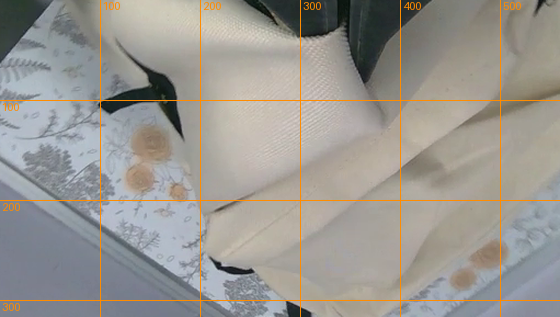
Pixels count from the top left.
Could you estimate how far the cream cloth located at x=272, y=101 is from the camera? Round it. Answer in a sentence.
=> The cream cloth located at x=272, y=101 has a depth from the camera of 0.13 m.
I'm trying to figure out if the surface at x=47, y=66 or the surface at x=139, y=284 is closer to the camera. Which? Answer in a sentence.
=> The surface at x=47, y=66 and the surface at x=139, y=284 differ in depth, and the closer of them is the surface at x=47, y=66.
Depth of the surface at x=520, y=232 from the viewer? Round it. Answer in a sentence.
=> The surface at x=520, y=232 appears at a camera distance of 0.46 m.
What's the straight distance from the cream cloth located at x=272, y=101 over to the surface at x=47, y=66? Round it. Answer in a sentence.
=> Measured point to point, the cream cloth located at x=272, y=101 and the surface at x=47, y=66 are 0.38 m apart.
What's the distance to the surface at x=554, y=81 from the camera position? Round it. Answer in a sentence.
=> The z-distance from the camera to the surface at x=554, y=81 is 0.33 m.
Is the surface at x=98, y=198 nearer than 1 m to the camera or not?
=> yes
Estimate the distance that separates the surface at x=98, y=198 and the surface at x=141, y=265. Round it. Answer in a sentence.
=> The surface at x=141, y=265 lies at a distance from the surface at x=98, y=198 of about 0.10 m.
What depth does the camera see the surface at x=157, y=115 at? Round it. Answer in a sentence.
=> The camera sees the surface at x=157, y=115 at a depth of 0.45 m.
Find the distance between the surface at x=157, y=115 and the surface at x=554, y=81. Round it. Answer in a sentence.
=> The actual distance between the surface at x=157, y=115 and the surface at x=554, y=81 is close to 0.34 m.
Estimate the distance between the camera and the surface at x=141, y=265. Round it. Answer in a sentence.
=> In camera coordinates, the surface at x=141, y=265 has a depth of 0.55 m.
